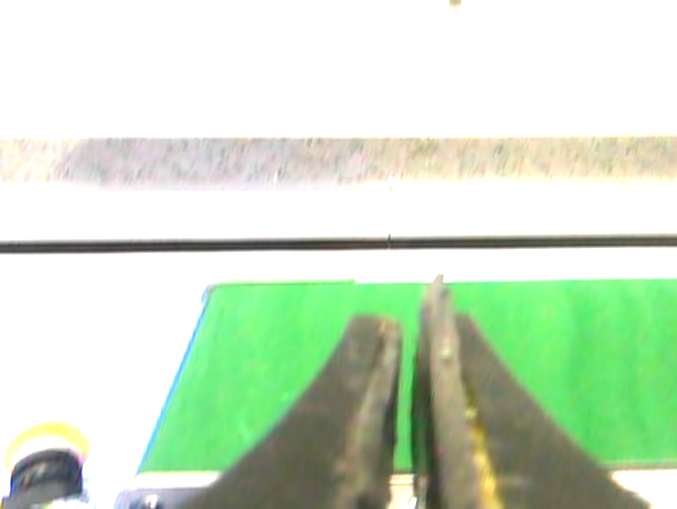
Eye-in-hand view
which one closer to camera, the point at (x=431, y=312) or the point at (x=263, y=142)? the point at (x=431, y=312)
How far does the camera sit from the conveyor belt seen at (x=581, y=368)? 36.2 centimeters
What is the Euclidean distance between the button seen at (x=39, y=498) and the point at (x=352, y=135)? 32.4 centimeters
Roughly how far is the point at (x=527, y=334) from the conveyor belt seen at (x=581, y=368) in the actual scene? 3.5 centimeters
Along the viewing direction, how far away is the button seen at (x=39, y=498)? 35.8 centimeters
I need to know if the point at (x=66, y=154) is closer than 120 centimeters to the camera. yes
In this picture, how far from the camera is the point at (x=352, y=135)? 59.3 centimeters
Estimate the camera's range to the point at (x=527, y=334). 39.0 centimeters
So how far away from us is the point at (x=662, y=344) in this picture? 37.6 centimeters
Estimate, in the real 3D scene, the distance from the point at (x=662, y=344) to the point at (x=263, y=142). 32.6 centimeters
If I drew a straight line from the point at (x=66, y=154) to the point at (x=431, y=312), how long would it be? 54.5 centimeters
